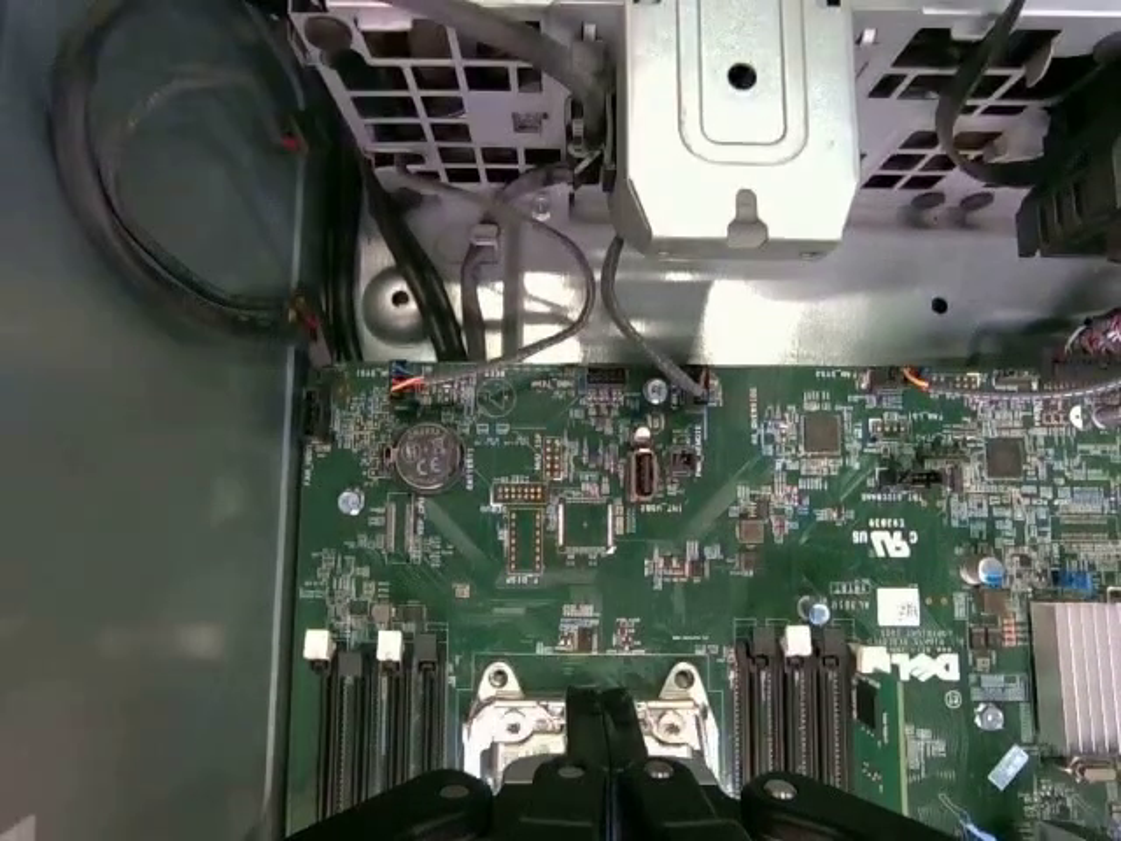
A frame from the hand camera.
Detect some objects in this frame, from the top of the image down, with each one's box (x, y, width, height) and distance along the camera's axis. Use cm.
- gray cable: [385, 0, 221, 140], 14.3 cm
- black cable: [51, 0, 243, 340], 12.4 cm
- black cable: [935, 0, 132, 187], 15.5 cm
- black cable: [364, 166, 104, 195], 23.2 cm
- gray cable: [392, 170, 204, 217], 23.5 cm
- black cable: [461, 244, 33, 117], 23.7 cm
- green motherboard: [287, 364, 834, 477], 21.2 cm
- silver heat sink: [1030, 603, 91, 154], 20.0 cm
- black memory slot: [814, 629, 41, 161], 20.0 cm
- black memory slot: [736, 629, 47, 156], 20.6 cm
- black memory slot: [413, 634, 32, 139], 19.7 cm
- black memory slot: [317, 652, 51, 168], 20.4 cm
- black memory slot: [778, 657, 40, 119], 20.4 cm
- silver metal bracket: [462, 661, 260, 127], 20.1 cm
- black memory slot: [378, 662, 37, 130], 20.4 cm

